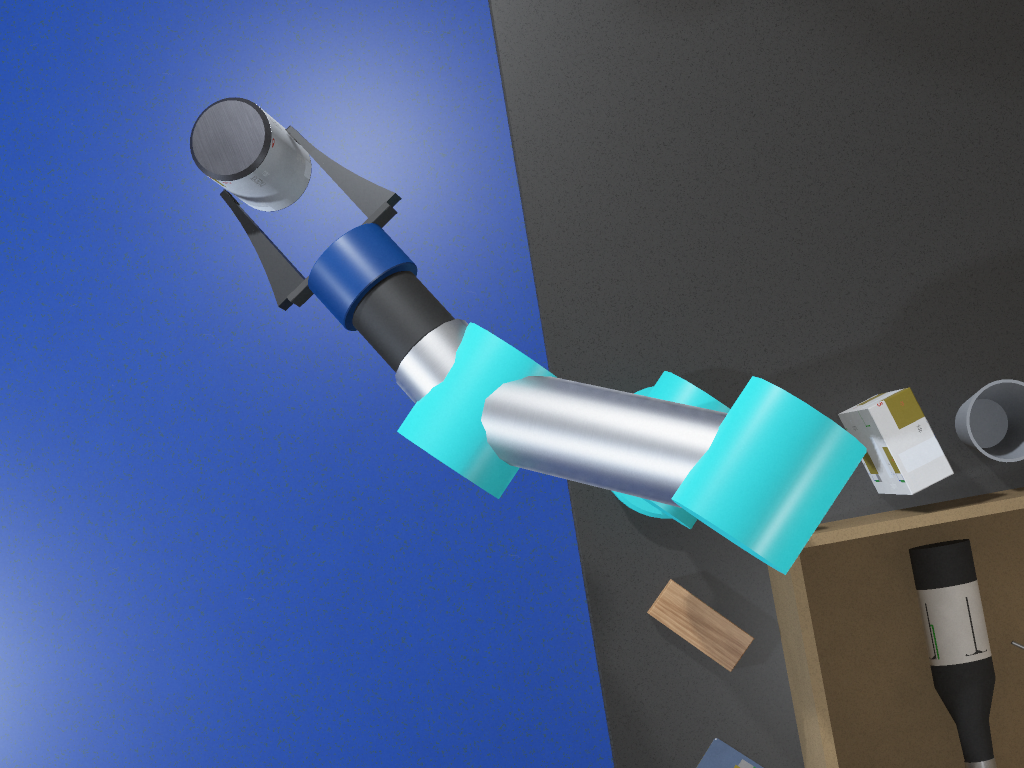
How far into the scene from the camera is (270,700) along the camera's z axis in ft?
9.78

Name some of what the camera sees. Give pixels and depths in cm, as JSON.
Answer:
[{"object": "can", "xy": [250, 154], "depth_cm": 174.4}, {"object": "box", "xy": [897, 443], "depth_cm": 189.8}]

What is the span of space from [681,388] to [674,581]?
0.27 meters

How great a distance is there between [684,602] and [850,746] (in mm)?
221

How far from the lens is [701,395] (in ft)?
6.11

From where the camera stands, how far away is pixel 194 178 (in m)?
3.02

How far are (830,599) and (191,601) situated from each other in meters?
1.22

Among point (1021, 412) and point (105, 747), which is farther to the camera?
point (105, 747)

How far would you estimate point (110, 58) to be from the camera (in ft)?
9.92

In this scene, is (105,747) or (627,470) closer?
(627,470)

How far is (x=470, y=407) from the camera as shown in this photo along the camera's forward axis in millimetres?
1661

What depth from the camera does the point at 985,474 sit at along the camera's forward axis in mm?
2070

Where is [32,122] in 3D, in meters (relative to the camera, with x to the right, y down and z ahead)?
(-0.703, -0.383, 3.019)

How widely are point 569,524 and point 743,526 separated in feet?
5.01

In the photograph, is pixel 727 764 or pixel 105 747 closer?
pixel 727 764

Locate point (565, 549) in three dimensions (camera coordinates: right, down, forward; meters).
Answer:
(0.078, 0.240, 2.993)

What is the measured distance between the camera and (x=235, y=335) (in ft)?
9.86

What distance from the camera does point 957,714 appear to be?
2.01 metres
